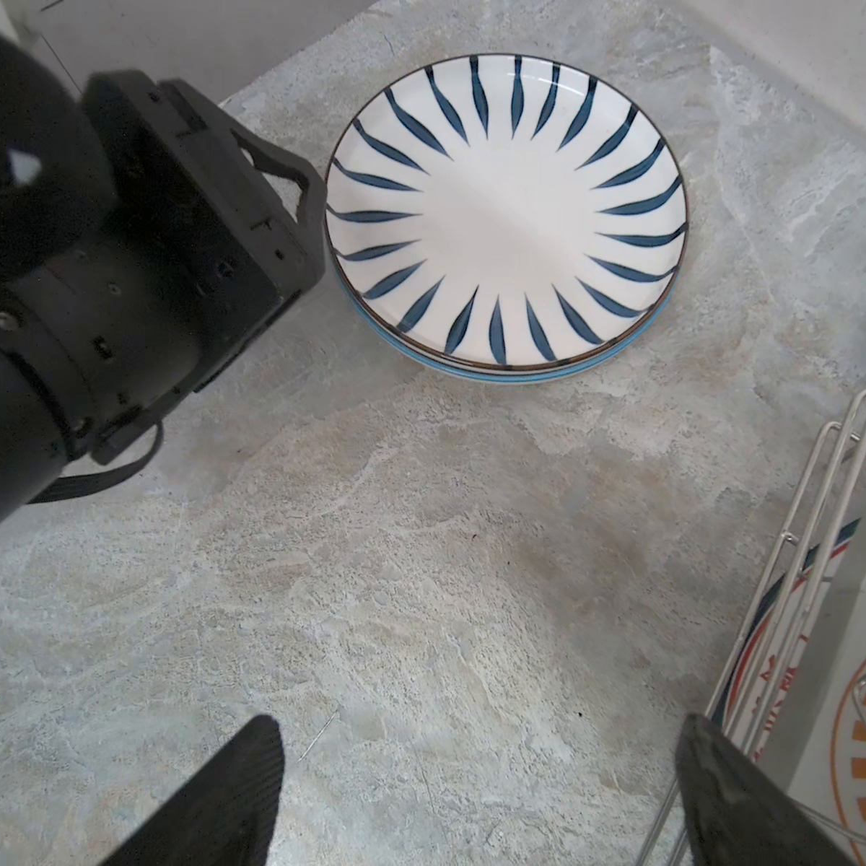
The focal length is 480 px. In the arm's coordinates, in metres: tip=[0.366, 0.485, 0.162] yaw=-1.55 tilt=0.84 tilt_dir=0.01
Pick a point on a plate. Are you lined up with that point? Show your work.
Plate: pixel (508, 221)
Going straight down, the gripper lands at: (456, 701)
Gap right in the image ≈ 0.028 m
Gap up in the image ≈ 0.238 m
Image right, in the arm's axes = (cos(yaw), sin(yaw)) = (cos(-1.55), sin(-1.55)) = (0.021, -1.000)
Image up, in the arm's axes = (-sin(yaw), cos(yaw)) = (1.000, 0.021)
Move = gap right × image right + gap up × image up = 0.028 × (0.021, -1.000) + 0.238 × (1.000, 0.021) = (0.239, -0.023) m
New position = tip + move = (0.366, 0.485) + (0.239, -0.023) = (0.605, 0.462) m
Length of the move = √(0.239² + (-0.023)²) = 0.240 m
Lined up (within 0.02 m)? 0.240 ≥ 0.02, so no
